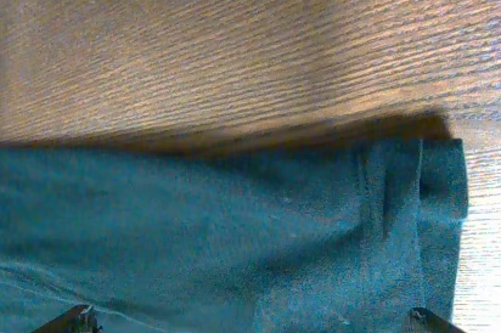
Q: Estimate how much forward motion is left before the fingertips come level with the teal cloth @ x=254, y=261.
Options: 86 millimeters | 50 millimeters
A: 86 millimeters
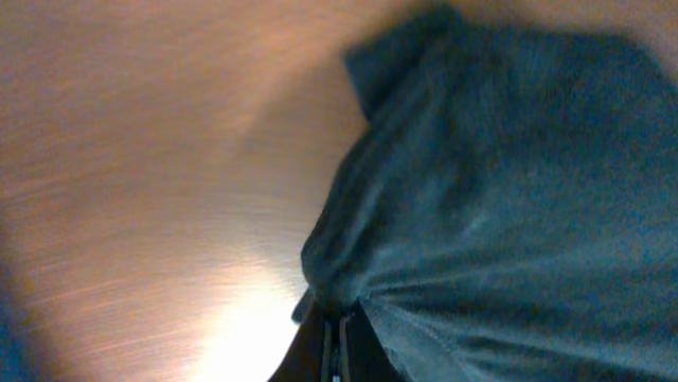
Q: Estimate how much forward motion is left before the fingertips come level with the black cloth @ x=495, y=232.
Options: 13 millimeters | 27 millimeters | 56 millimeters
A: 27 millimeters
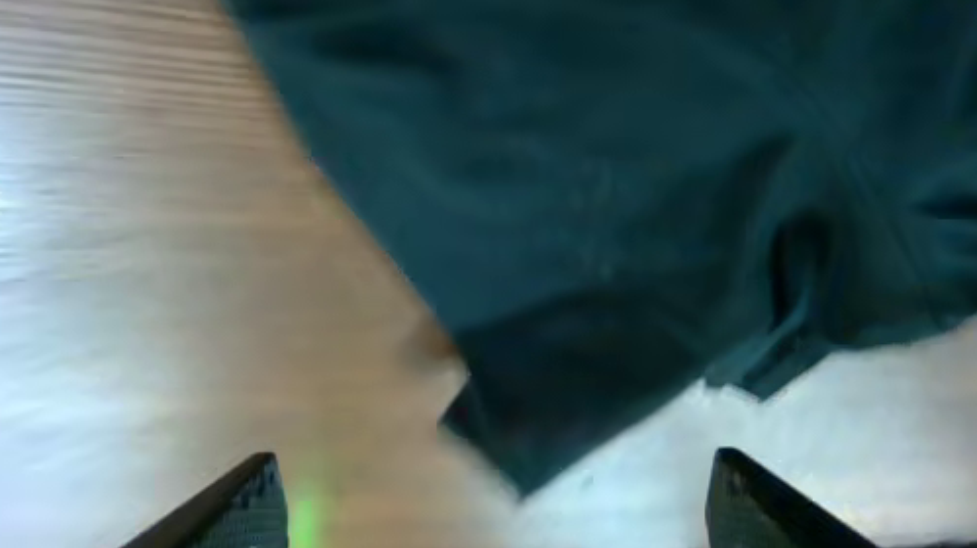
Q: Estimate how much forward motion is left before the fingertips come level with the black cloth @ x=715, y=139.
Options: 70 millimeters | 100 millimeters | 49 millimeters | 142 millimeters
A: 70 millimeters
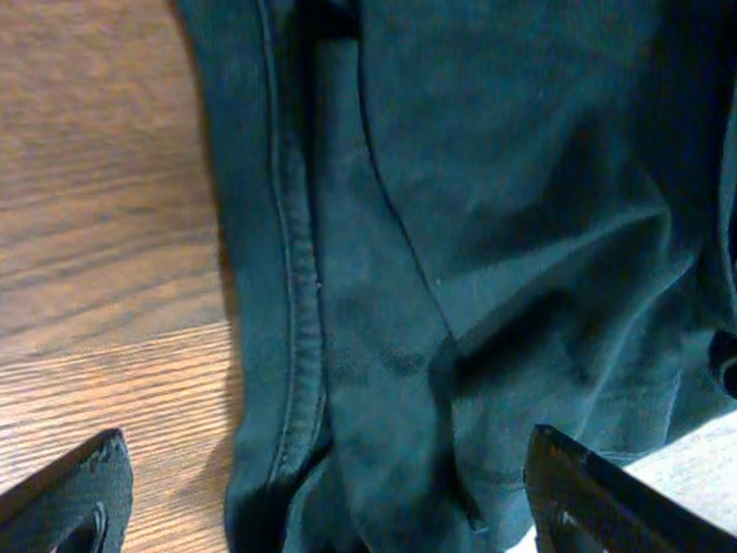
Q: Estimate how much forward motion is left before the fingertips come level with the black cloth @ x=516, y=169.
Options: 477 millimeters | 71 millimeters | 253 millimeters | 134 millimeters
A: 71 millimeters
